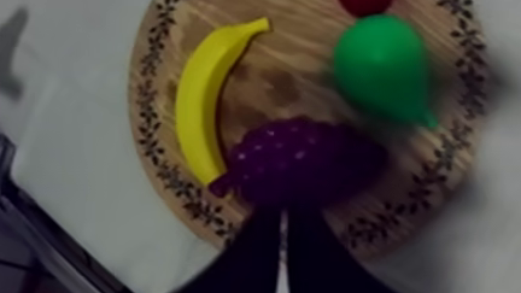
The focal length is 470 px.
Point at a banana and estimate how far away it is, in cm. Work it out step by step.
Position in the image: (214, 58)
Opposite edges: (189, 167), (233, 25)
Span in pixels = √((233 − 189)² + (167 − 25)²) = 149 px
True span ≈ 11.9 cm
Distance = focal length × true span ÷ span in pixels = 470 × 11.9 ÷ 149 = 37.5 cm
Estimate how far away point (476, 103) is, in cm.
33.2
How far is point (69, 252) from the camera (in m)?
0.438
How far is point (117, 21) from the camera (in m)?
0.431
